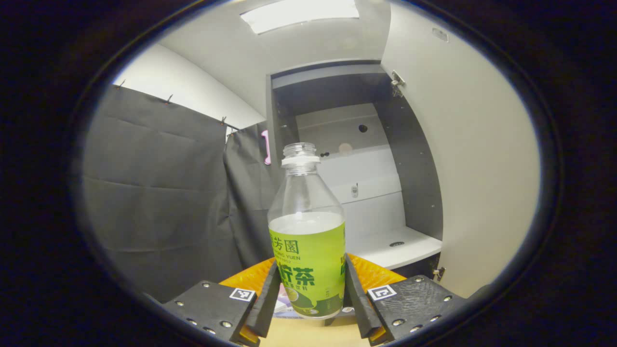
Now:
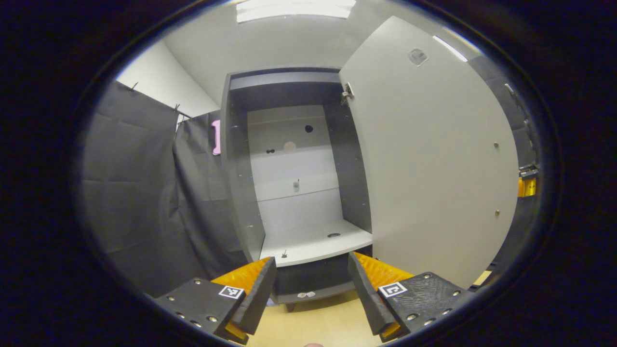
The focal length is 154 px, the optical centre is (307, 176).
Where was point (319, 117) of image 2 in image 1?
[372, 115]
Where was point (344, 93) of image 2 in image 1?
[393, 82]
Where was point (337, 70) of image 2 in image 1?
[378, 61]
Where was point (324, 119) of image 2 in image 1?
[377, 117]
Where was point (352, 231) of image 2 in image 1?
[418, 239]
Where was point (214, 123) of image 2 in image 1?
[263, 133]
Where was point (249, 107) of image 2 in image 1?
[296, 110]
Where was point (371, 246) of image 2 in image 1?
[438, 256]
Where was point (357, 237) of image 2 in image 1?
[424, 245]
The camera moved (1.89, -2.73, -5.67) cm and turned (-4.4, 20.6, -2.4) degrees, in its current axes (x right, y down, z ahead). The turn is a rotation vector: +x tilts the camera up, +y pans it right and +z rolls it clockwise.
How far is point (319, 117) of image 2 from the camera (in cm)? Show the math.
Match in image 1: (372, 115)
Lens distortion: too large to triangulate
Depth by eye ≈ 72.9 cm
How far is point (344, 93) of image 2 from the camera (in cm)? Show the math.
Match in image 1: (393, 82)
Lens distortion: too large to triangulate
Depth by eye ≈ 43.3 cm
